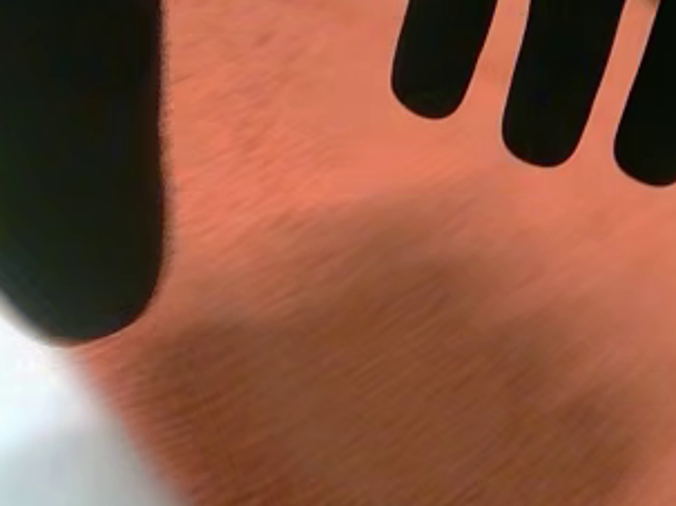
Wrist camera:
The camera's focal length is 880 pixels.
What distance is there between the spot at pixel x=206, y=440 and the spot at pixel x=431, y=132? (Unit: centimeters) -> 13.8
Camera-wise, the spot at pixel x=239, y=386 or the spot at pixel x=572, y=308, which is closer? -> spot at pixel x=239, y=386
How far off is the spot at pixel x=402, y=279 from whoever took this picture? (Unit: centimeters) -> 22.6
